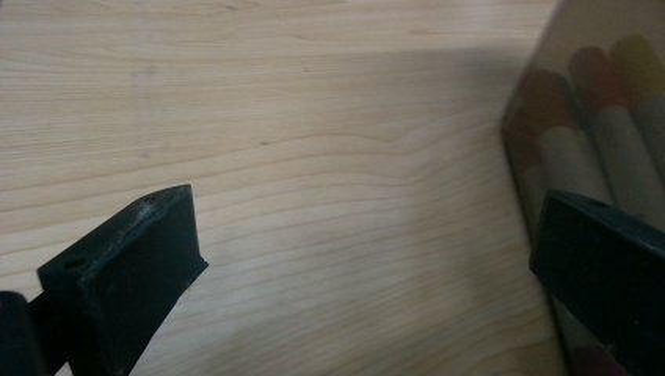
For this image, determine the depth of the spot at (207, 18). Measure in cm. Its depth is about 23.9 centimetres.
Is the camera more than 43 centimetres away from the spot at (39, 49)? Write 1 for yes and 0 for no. 0
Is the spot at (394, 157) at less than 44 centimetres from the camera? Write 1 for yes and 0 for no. 1
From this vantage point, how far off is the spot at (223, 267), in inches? Maybe 5.1 inches.
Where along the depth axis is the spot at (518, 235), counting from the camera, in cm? About 15.7 centimetres from the camera.
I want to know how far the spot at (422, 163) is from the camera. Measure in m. The spot at (422, 163) sits about 0.177 metres away.
